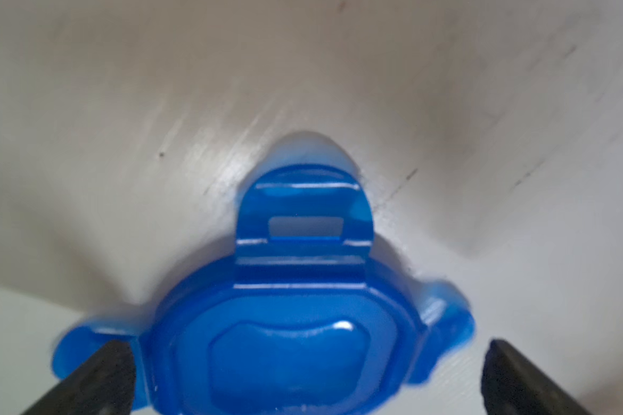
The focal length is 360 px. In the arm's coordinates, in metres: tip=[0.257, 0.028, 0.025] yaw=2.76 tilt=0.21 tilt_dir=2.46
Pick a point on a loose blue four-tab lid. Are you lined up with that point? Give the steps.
Loose blue four-tab lid: pixel (285, 363)
Where the gripper would land: (303, 335)
Error right in the picture ≈ -0.005 m
Error up in the picture ≈ -0.012 m
Picture right, in the arm's axes = (cos(yaw), sin(yaw)) = (cos(2.76), sin(2.76)) = (-0.928, 0.372)
Picture up, in the arm's axes = (-sin(yaw), cos(yaw)) = (-0.372, -0.928)
Move = error right · picture right + error up · picture up = -0.005 · (-0.928, 0.372) + (-0.012) · (-0.372, -0.928) = (0.009, 0.009) m
New position = tip + move = (0.257, 0.028) + (0.009, 0.009) = (0.266, 0.037) m
Length of the move = √(0.009² + 0.009²) = 0.013 m
Lined up (within 0.02 m)? 0.013 < 0.02, so yes
